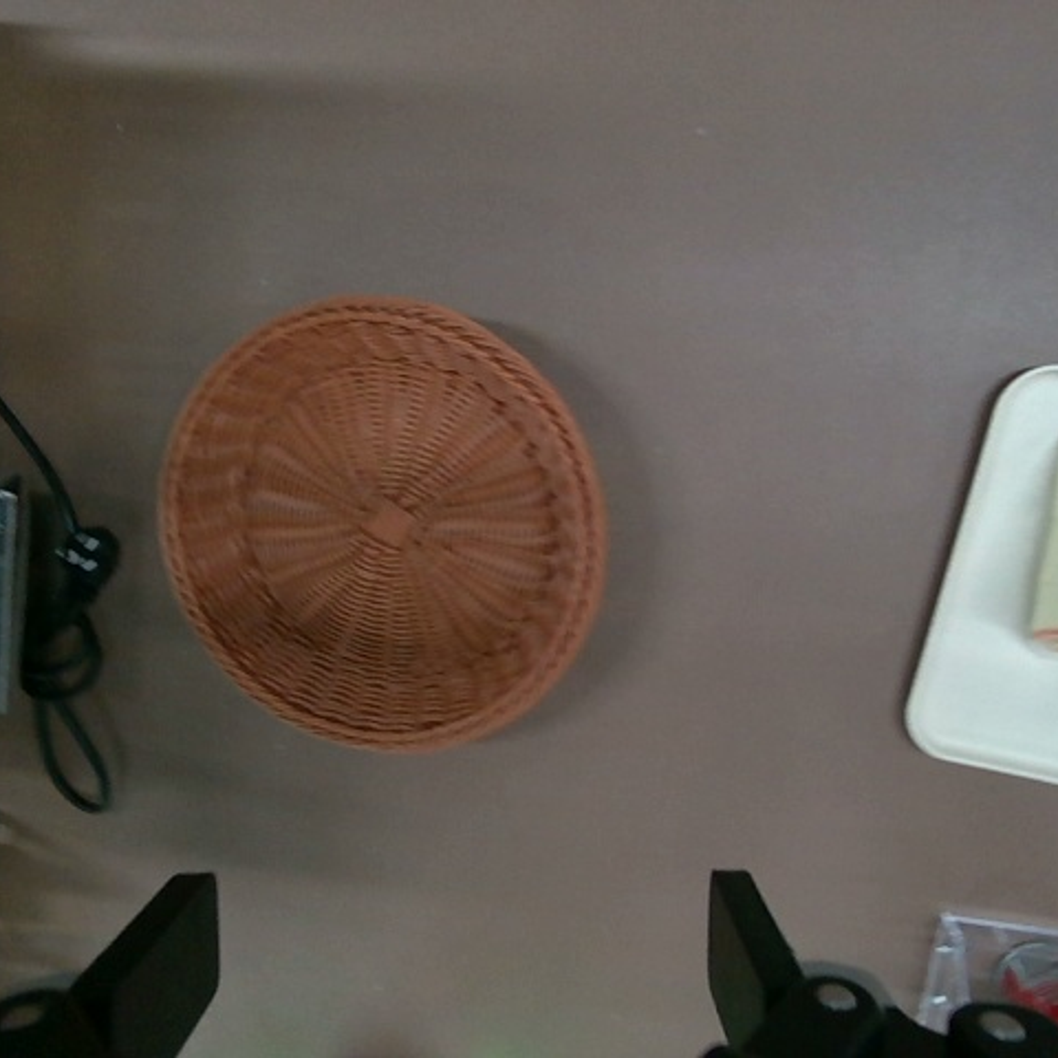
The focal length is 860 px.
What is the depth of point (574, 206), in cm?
53.8
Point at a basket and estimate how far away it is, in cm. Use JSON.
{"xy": [382, 530], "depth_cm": 57.7}
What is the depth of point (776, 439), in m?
0.554
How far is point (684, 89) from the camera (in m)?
0.518
